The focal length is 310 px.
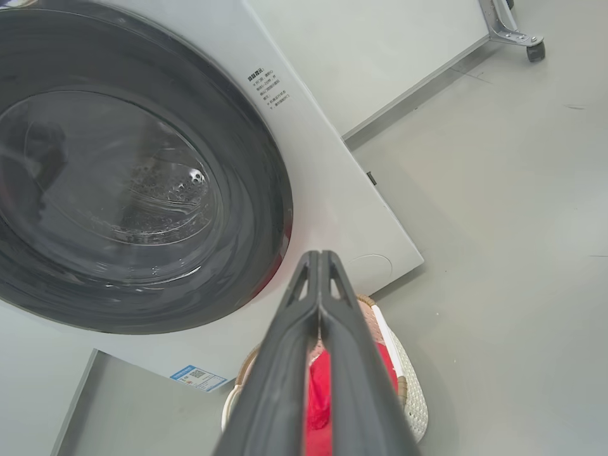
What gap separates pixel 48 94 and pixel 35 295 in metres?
0.30

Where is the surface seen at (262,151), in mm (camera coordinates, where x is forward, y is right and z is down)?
(392, -50, -93)

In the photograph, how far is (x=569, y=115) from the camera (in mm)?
591

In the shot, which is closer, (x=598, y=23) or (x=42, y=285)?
(x=42, y=285)

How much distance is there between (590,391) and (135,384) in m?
1.15

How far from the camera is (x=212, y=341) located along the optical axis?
0.61m

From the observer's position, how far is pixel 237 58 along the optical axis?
369 mm

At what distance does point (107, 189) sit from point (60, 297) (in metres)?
0.19

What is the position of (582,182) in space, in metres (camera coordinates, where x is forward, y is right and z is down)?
(0.477, 0.465, -0.078)

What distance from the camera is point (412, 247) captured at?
1.774ft

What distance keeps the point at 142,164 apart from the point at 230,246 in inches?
6.51

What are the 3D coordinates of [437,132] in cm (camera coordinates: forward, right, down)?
(87.6, 37.9, -27.2)

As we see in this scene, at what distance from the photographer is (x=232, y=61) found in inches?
14.55

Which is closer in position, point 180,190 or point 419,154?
point 180,190

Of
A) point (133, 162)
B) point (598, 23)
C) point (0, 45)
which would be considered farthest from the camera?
point (598, 23)

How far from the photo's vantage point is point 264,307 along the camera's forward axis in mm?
573

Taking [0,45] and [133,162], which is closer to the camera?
[0,45]

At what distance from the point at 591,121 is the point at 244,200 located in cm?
65.6

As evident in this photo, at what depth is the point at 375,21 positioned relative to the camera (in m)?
0.86

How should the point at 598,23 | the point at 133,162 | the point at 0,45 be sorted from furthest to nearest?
the point at 598,23 → the point at 133,162 → the point at 0,45

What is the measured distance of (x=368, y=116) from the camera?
99.7 centimetres

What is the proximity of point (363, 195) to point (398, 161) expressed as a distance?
498 millimetres

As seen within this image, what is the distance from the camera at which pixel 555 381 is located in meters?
0.32
